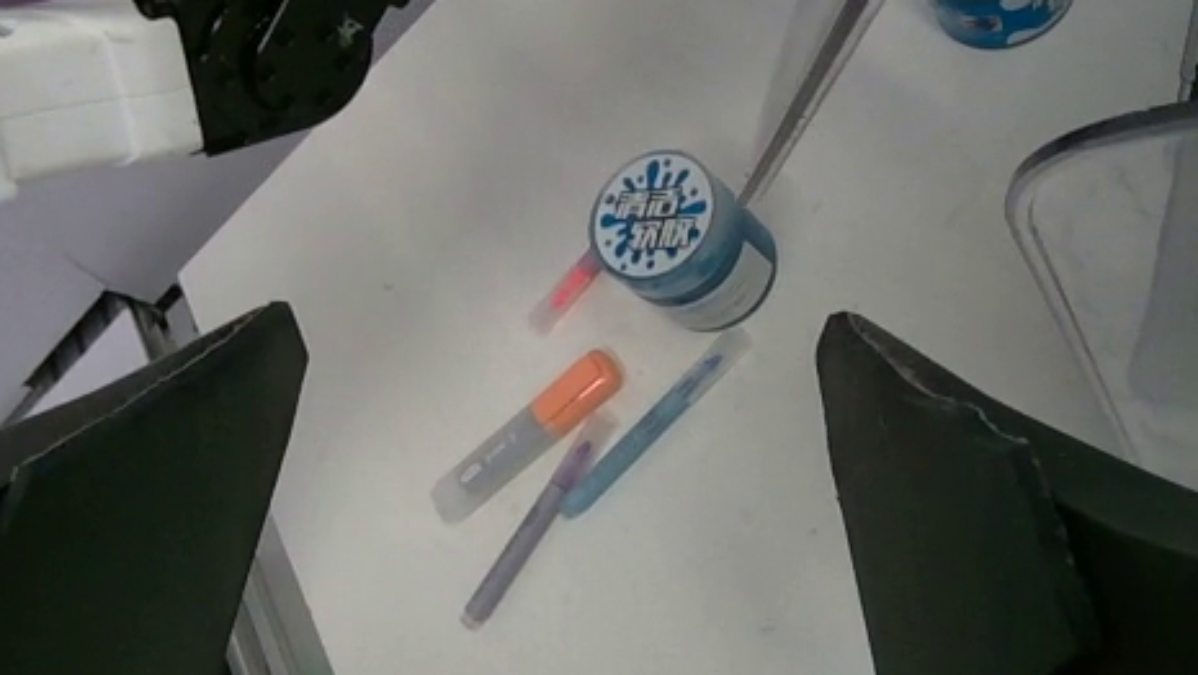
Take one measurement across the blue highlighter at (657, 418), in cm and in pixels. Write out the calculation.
Actual size ≈ 12.1 cm
Edge pixels: (562, 513), (743, 333)
Size in the image = √((743 − 562)² + (513 − 333)²) = 255 px
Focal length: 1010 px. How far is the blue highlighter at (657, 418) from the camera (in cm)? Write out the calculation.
Depth = focal length × actual size ÷ size in the image = 1010 × 12.1 ÷ 255 = 47.9 cm
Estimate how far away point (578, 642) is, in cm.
46.0
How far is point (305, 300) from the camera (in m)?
0.641
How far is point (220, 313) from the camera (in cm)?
68.0
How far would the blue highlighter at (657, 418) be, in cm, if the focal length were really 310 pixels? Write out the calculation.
Depth = focal length × actual size ÷ size in the image = 310 × 12.1 ÷ 255 = 14.7 cm
